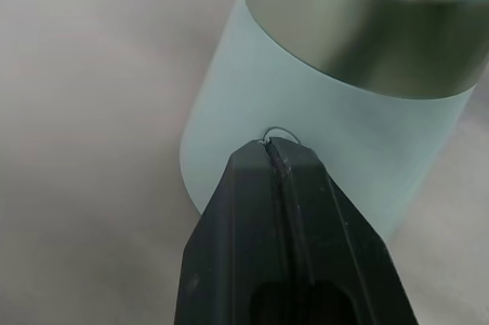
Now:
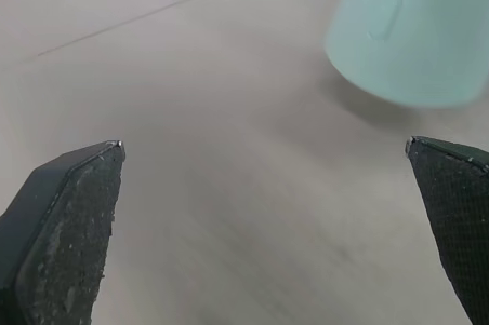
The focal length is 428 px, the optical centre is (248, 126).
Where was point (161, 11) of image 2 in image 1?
out of view
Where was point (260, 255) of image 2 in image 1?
out of view
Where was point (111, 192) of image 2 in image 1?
on the gripper
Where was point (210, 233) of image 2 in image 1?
out of view
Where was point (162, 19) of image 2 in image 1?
out of view
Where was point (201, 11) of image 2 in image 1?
out of view
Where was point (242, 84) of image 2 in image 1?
out of view
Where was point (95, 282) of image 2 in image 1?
on the gripper
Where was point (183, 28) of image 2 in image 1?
out of view
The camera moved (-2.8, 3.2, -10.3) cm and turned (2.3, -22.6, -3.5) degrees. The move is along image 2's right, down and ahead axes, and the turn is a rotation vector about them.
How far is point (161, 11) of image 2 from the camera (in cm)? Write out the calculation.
Same point in image 1: out of view, so can't triangulate
Depth ≈ 32.9 cm
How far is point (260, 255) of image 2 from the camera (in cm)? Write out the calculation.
Same point in image 1: out of view, so can't triangulate
Depth ≈ 18.0 cm
